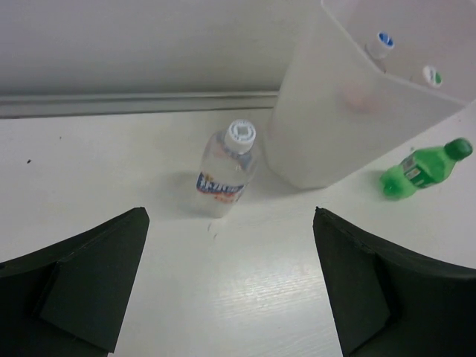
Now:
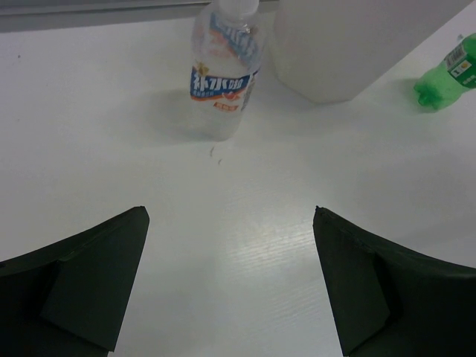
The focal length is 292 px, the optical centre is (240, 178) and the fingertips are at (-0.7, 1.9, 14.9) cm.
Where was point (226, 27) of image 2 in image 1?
[229, 150]
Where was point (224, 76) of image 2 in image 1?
[225, 183]
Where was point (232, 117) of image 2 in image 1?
[228, 204]
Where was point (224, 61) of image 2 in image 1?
[226, 175]
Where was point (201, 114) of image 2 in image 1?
[204, 197]
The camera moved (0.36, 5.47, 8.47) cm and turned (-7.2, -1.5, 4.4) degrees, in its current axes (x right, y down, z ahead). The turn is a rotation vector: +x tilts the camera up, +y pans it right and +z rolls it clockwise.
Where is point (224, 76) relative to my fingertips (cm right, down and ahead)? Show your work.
Same point in image 1: (225, 183)
Lens distortion: small
Without the rotation = (225, 183) rotated by (7.2, 1.5, -4.4) degrees = (232, 147)
Parallax in y = 147 - 76 = 71 px
Pixels from centre = 147 - 178 = -31 px
Depth = (focal length * move down - pixels from centre * move ahead) / parallax = (292 * 5.47 - (-31) * 8.47) / 71 = (1597.24 - (-262.57)) / 71 = 1859.81 / 71 = 26.2 cm
Right of the camera = (x - centre x) * depth / focal length = (224 - 240) * 26.2 / 292 = -1.4 cm
Down from the camera = (y - centre y) * depth / focal length = (76 - 178) * 26.2 / 292 = -9.2 cm
From the fingertips = (right, down, depth) - fingertips = (-1.4, -9.2, 26.2) - (-0.7, 1.9, 14.9) = (-0.7, -11.1, 11.3) cm
Is that point where the fingertips would close? no
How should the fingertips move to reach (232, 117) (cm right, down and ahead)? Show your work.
Same point in image 1: (228, 204)
Lens distortion: small
Without the rotation = (228, 204) rotated by (7.2, 1.5, -4.4) degrees = (236, 168)
Parallax in y = 168 - 117 = 51 px
Pixels from centre = 168 - 178 = -10 px
Depth = (focal length * move down - pixels from centre * move ahead) / parallax = (292 * 5.47 - (-10) * 8.47) / 51 = (1597.24 - (-84.7)) / 51 = 1681.94 / 51 = 33.0 cm
Right of the camera = (x - centre x) * depth / focal length = (232 - 240) * 33.0 / 292 = -0.9 cm
Down from the camera = (y - centre y) * depth / focal length = (117 - 178) * 33.0 / 292 = -6.9 cm
From the fingertips = (right, down, depth) - fingertips = (-0.9, -6.9, 33.0) - (-0.7, 1.9, 14.9) = (-0.2, -8.8, 18.1) cm
Is that point where the fingertips would close? no
